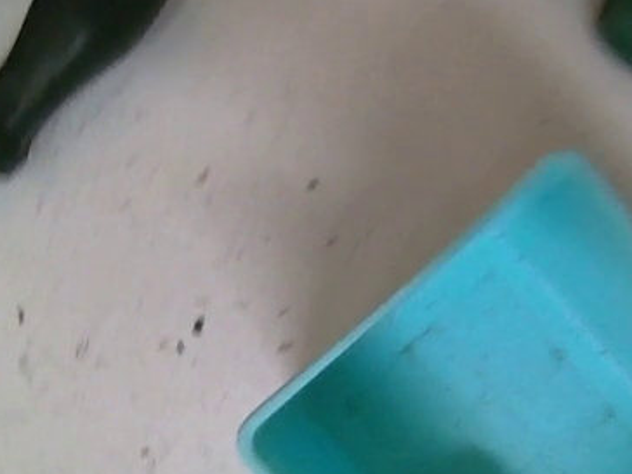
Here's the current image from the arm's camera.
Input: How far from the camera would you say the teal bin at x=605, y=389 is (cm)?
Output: ~21.9 centimeters
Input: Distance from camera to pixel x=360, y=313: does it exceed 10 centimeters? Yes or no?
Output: yes
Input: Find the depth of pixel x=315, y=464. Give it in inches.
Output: ~7.5 inches
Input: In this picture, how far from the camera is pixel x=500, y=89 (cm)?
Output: ~23.3 centimeters
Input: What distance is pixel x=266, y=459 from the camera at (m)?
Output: ~0.155 meters
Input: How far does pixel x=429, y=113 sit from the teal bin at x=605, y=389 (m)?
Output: ~0.112 meters
